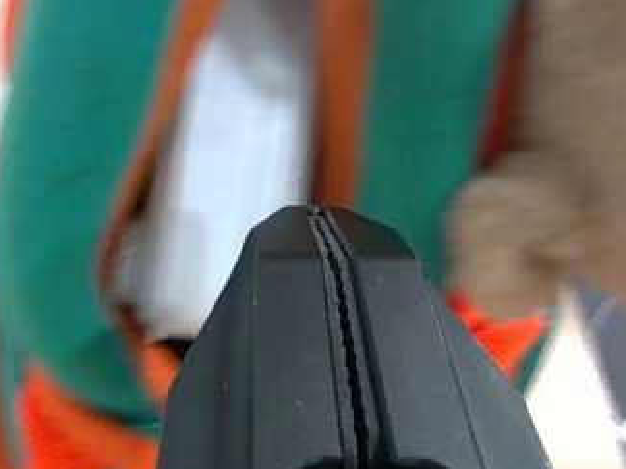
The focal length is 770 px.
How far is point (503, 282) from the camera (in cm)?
12.0
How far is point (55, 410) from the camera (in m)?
0.124
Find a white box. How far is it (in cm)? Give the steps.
Pixel: (240, 153)
Edge pixels: (175, 126), (308, 177)
Apparent size = √((308 − 175)² + (177 − 126)²) = 142 px
Physical size ≈ 2.2 cm
Depth = focal length × physical size ÷ apparent size = 770 × 2.2 ÷ 142 = 11.9 cm
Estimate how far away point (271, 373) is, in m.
0.063
